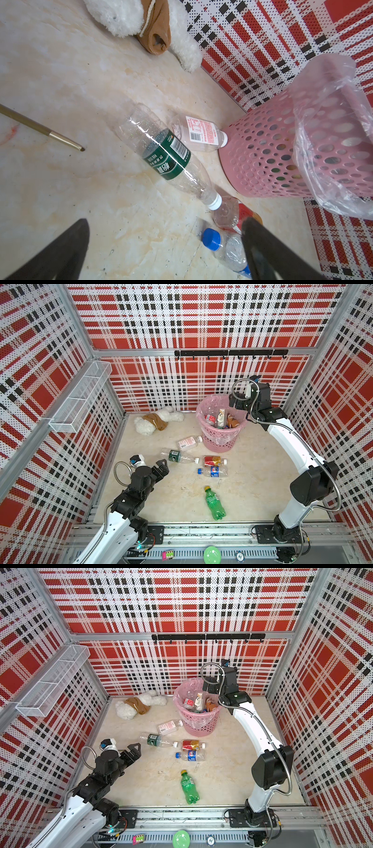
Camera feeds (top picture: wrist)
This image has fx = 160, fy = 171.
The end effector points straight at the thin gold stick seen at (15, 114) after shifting 0.180 meters to the left and 0.025 meters up.
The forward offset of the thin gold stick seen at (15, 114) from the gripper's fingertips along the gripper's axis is 0.119 meters.
